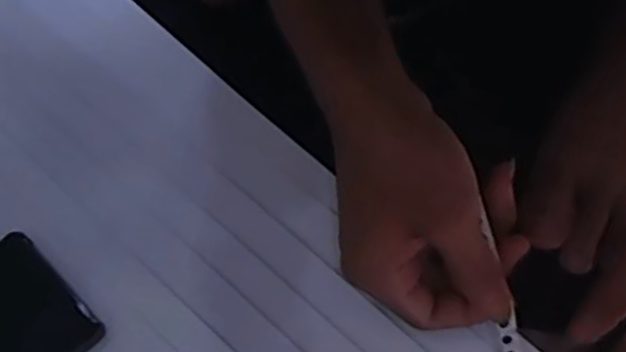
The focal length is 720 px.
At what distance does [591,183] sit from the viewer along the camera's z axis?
1.256 feet

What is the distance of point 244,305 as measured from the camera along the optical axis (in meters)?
0.374

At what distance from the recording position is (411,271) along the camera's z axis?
0.337 meters

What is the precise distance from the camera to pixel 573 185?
1.258 feet

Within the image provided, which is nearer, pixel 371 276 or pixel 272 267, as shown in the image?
pixel 371 276

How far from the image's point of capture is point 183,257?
0.387 metres

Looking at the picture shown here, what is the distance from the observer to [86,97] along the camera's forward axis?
0.425m

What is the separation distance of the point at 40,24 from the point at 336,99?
8.54 inches

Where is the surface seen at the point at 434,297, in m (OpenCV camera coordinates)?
(0.060, 0.060, 0.353)

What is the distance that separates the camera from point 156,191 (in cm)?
40.7

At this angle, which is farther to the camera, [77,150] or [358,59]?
[77,150]

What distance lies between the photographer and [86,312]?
37.0cm

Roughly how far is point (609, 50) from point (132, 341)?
0.303m

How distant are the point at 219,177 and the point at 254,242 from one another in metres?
0.045

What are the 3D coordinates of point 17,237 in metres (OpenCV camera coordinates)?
(-0.161, 0.034, 0.384)

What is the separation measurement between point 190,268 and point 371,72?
144 mm

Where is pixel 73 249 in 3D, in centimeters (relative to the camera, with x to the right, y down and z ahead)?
(-13.1, 4.0, 38.6)

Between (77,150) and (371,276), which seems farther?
(77,150)

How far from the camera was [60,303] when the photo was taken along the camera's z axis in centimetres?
37.2

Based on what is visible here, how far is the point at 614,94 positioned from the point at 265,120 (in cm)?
19.0

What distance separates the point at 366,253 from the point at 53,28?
0.249m
